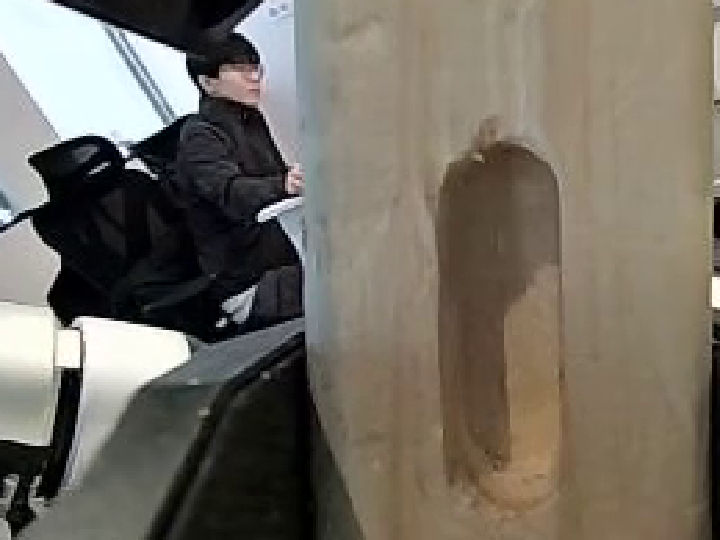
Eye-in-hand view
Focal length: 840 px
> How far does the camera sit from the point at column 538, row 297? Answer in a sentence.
The camera sees the point at column 538, row 297 at a depth of 7.8 cm.
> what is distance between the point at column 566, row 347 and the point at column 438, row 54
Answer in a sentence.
The straight-line distance between the point at column 566, row 347 and the point at column 438, row 54 is 2.9 cm.
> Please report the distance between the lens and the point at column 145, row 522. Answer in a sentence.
The point at column 145, row 522 appears at a camera distance of 6.3 cm.
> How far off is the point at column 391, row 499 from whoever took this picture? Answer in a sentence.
In this image, the depth of the point at column 391, row 499 is roughly 8.0 cm.
